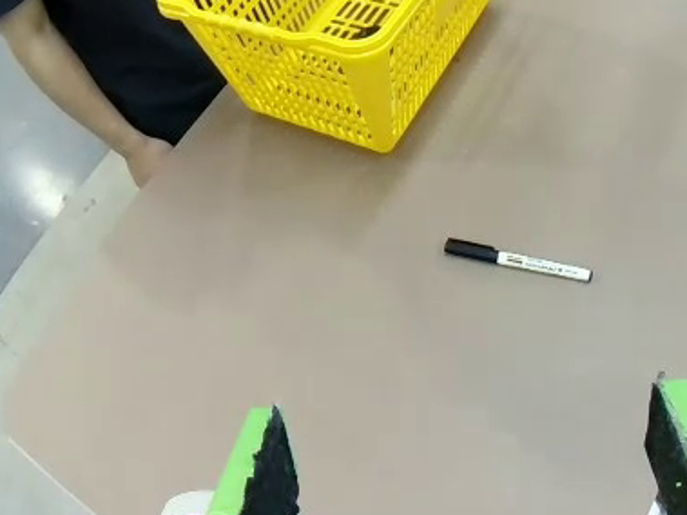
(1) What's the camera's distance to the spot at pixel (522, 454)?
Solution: roughly 500 mm
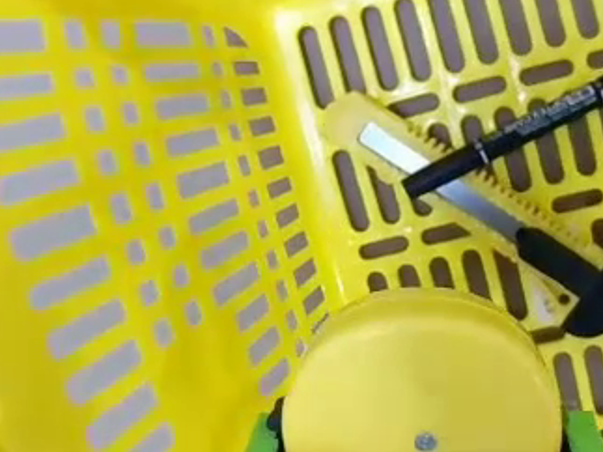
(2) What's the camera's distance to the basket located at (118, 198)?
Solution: roughly 177 mm
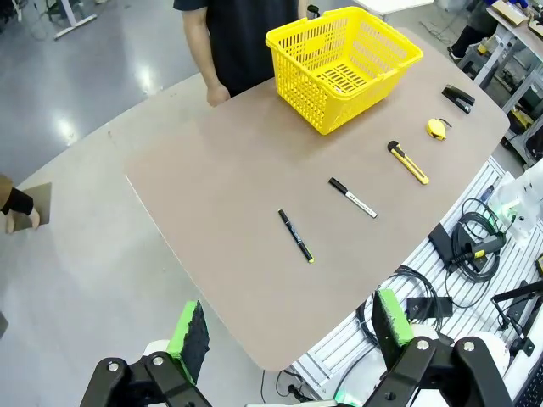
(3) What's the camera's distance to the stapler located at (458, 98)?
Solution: roughly 864 mm
